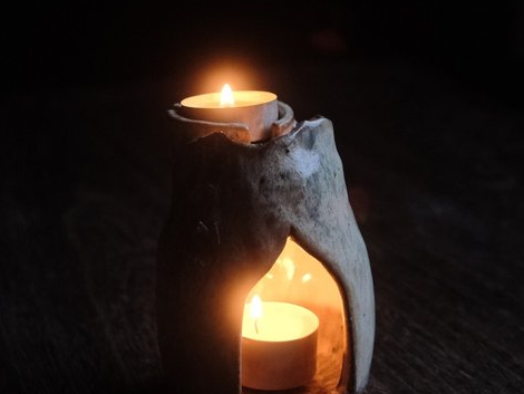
What depth does the camera see the tea light candle seen at 234,109 at?
approximately 75.3 cm
What would a ruler say the tea light candle seen at 234,109 is, lengthwise?
approximately 3.9 cm
